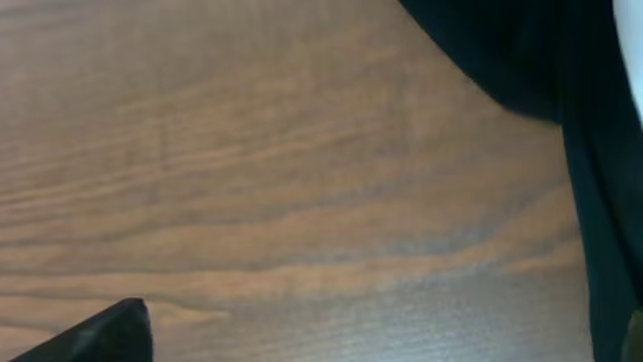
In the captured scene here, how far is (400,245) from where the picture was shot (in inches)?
10.17

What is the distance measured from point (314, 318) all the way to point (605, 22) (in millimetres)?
192

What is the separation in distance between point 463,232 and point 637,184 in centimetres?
7.8

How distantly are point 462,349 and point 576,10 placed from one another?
0.159 meters

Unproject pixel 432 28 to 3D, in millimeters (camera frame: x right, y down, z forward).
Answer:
(55, -75, 255)

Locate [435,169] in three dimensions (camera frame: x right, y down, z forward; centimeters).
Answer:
(5.6, -0.6, 25.5)

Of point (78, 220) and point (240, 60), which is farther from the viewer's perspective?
point (78, 220)

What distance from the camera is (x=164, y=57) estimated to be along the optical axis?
321 millimetres

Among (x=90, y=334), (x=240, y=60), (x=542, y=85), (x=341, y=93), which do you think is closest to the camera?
(x=90, y=334)

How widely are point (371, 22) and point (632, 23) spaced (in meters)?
0.125

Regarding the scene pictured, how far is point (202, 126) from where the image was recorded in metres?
0.307

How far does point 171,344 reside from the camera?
30.3 centimetres

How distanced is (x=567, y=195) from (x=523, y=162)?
0.081 feet

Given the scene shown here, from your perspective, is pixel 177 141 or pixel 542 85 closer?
pixel 542 85

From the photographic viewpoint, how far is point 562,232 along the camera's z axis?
23.0cm

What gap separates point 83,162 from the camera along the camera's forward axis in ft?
1.103

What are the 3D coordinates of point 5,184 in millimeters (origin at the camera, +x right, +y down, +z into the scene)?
(-194, 1, 358)

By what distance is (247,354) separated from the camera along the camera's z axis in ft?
0.935

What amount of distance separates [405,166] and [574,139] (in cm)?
8.0

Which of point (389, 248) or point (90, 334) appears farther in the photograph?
point (389, 248)

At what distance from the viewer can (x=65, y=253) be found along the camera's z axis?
335 millimetres

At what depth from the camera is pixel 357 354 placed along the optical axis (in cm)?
26.3

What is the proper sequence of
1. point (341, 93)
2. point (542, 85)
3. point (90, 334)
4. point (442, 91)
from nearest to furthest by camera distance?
point (90, 334)
point (542, 85)
point (442, 91)
point (341, 93)
